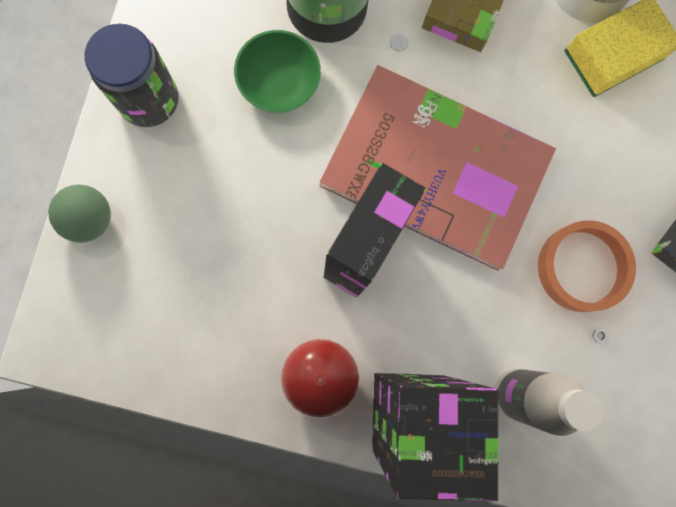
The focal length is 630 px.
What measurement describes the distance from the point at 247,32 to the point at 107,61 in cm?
17.5

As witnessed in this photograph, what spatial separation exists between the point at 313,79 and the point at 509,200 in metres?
0.238

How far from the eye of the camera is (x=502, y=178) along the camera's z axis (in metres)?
0.653

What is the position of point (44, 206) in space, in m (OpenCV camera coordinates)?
(-0.661, -0.106, 1.428)

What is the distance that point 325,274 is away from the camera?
2.008 feet

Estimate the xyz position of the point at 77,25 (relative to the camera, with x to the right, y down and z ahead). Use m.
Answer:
(-0.609, -0.534, 1.490)

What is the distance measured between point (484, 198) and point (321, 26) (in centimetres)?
24.3

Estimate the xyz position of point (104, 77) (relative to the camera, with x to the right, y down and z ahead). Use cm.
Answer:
(-20.6, -15.6, 56.1)

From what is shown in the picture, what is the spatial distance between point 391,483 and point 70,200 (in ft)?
1.265

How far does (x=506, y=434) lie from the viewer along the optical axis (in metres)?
0.634

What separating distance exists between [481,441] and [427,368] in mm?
202

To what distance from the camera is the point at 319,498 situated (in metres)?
0.561

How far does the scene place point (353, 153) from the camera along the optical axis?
2.135ft

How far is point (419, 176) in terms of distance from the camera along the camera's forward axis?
2.132 ft

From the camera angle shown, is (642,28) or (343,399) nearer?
(343,399)

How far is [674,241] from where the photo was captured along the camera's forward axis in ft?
2.097

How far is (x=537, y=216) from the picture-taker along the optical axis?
667 millimetres

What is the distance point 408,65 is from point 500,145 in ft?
0.434

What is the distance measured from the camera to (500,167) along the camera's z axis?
0.654m
